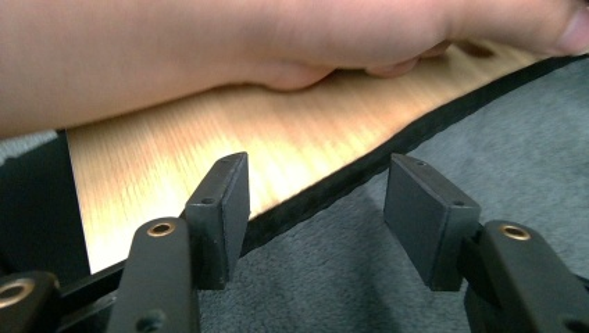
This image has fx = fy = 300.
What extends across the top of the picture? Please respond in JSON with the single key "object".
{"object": "human arm and hand"}
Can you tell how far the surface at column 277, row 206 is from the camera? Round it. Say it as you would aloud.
Twelve centimetres.
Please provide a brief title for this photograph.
Gripper over a dark-edged surface
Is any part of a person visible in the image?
Yes, part of a person's arm and hand is visible.
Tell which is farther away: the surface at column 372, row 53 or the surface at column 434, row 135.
The surface at column 434, row 135.
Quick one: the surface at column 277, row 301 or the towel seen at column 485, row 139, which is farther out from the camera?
The towel seen at column 485, row 139.
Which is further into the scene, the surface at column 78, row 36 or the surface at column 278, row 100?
The surface at column 278, row 100.
